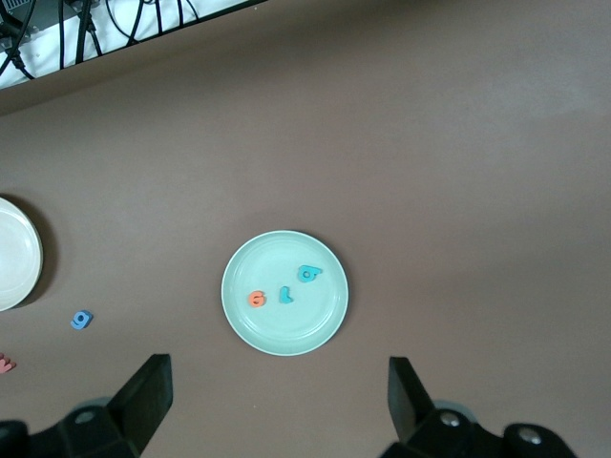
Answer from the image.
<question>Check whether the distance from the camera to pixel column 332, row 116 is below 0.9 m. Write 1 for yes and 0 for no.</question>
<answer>1</answer>
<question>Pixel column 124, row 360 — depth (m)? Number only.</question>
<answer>0.630</answer>
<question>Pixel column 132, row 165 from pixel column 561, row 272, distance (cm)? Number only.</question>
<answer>70.2</answer>
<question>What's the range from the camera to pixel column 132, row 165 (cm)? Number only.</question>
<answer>60.2</answer>
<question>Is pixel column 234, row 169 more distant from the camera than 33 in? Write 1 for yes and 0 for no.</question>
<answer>0</answer>
